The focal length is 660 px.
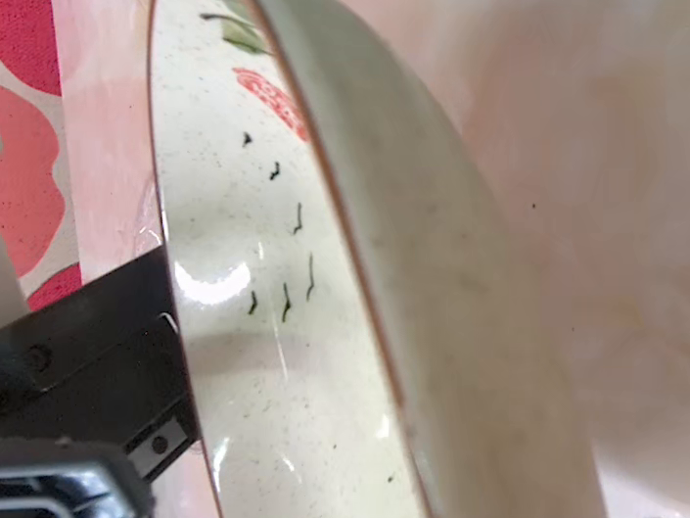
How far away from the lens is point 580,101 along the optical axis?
0.545 ft

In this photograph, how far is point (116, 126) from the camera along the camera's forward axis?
1.878ft

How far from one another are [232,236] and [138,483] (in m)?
0.06

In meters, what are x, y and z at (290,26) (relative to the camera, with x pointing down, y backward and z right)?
(-0.023, -0.073, -0.005)

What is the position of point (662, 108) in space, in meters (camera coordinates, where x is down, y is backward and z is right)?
(-0.034, -0.143, 0.075)

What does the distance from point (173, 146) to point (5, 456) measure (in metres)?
0.07

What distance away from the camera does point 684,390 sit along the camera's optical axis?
15.1cm

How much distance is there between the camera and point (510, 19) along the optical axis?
0.607ft

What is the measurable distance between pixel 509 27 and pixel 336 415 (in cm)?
11.3

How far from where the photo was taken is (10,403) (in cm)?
23.9

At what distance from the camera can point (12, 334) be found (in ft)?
0.76

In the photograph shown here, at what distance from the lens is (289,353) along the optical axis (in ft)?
0.65

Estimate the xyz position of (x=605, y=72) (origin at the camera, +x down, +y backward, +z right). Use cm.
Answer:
(-4.5, -15.7, 6.6)

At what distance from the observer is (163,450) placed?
0.27 metres

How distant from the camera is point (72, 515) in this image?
16.1 cm
